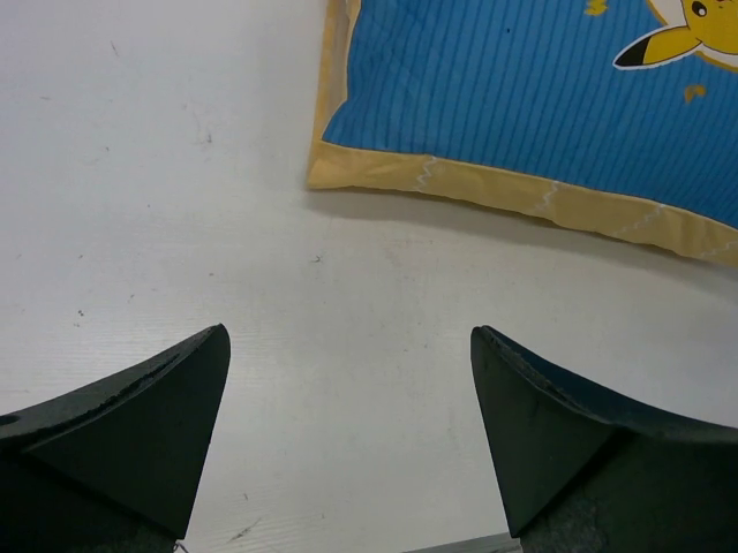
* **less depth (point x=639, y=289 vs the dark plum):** Not in frame
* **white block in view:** No
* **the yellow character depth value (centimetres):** 41.9
